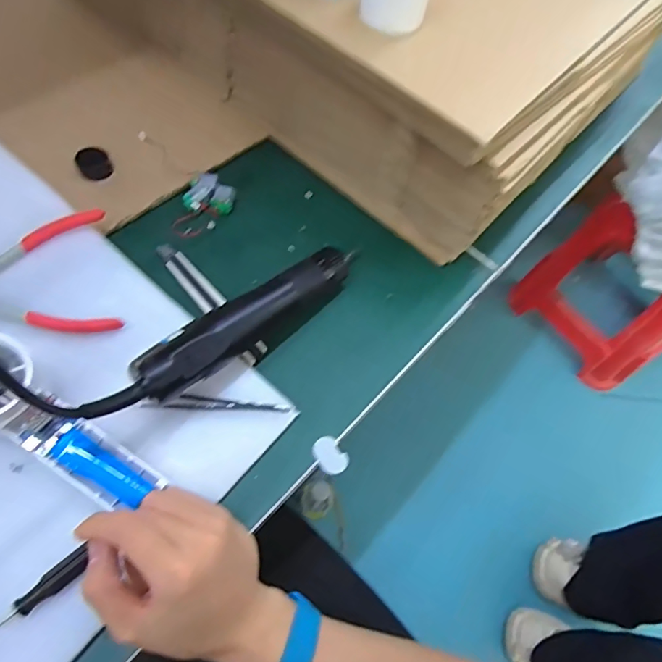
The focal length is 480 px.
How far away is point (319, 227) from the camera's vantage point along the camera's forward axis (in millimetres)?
465

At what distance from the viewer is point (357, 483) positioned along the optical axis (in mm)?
1030

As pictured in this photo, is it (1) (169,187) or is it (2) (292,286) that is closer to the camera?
(2) (292,286)

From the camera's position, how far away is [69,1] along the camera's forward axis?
0.619 meters

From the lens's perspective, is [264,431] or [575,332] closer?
[264,431]

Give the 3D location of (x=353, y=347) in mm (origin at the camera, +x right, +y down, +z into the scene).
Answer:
(21, 15, 429)

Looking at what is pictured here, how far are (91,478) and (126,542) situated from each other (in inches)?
3.15

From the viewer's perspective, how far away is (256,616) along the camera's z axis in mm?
297

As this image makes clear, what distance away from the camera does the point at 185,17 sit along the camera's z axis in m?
0.478

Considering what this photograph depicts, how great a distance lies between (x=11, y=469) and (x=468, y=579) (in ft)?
2.977

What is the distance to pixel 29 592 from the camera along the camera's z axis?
0.926ft

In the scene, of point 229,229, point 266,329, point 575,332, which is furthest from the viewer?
point 575,332

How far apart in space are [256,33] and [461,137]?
22.0 cm

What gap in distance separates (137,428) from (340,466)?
5.92 inches

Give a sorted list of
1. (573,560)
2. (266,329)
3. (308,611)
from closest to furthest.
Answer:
1. (308,611)
2. (266,329)
3. (573,560)

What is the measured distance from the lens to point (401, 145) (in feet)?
1.353

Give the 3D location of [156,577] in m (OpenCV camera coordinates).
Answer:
(-0.091, 0.129, 0.246)

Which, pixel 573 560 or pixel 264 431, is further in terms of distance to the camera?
pixel 573 560

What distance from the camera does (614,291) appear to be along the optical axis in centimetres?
138.0

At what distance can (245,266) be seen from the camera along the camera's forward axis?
0.420m

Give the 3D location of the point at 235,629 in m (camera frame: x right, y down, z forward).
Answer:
(-0.057, 0.179, 0.281)

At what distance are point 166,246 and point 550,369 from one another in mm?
1111

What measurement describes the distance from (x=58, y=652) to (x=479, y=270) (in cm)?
43.3
